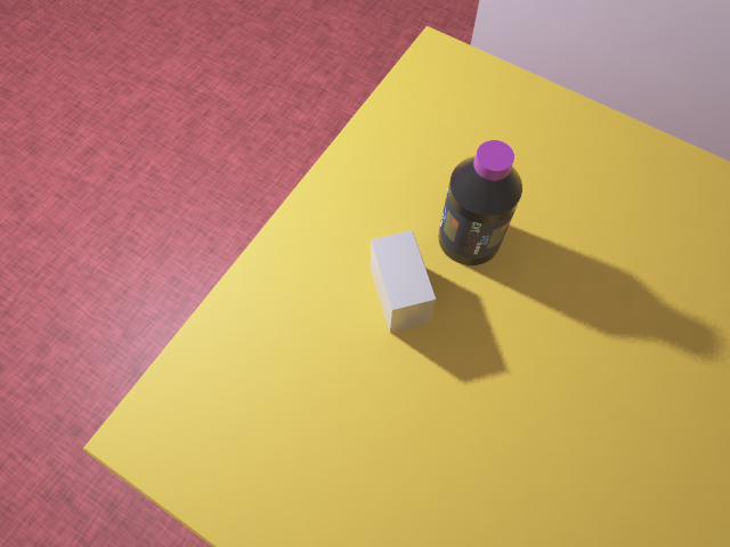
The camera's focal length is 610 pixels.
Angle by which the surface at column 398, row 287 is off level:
0 degrees
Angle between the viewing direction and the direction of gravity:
26 degrees
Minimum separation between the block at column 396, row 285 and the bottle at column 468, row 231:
3 cm
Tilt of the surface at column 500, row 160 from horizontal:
0 degrees
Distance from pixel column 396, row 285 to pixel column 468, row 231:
8 cm
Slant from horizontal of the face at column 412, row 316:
90 degrees
